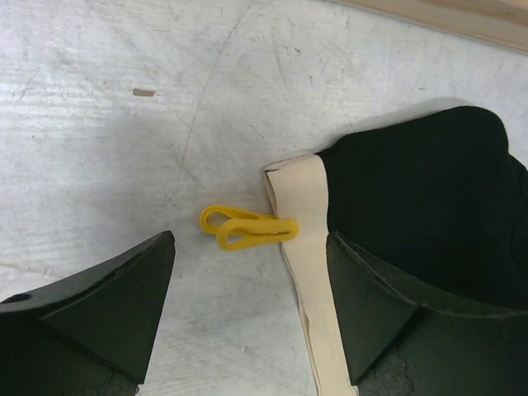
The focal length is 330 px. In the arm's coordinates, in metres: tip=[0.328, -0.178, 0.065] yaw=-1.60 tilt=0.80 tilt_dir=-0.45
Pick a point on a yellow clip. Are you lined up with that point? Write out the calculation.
Yellow clip: pixel (259, 228)
Where the gripper would land, going straight down: (232, 224)
Offset right in the picture ~ 0.016 m
Offset up in the picture ~ -0.004 m
Picture right, in the arm's axes = (cos(yaw), sin(yaw)) = (cos(-1.60), sin(-1.60)) = (-0.029, -1.000)
Picture up, in the arm's axes = (-sin(yaw), cos(yaw)) = (1.000, -0.029)
Move = offset right * picture right + offset up * picture up = 0.016 * (-0.029, -1.000) + (-0.004) * (1.000, -0.029) = (-0.004, -0.016) m
Target = tip + move = (0.328, -0.178) + (-0.004, -0.016) = (0.324, -0.194) m
Length of the move = sqrt((-0.004)**2 + (-0.016)**2) = 0.016 m
Lined up (within 0.02 m)? 0.016 < 0.02, so yes
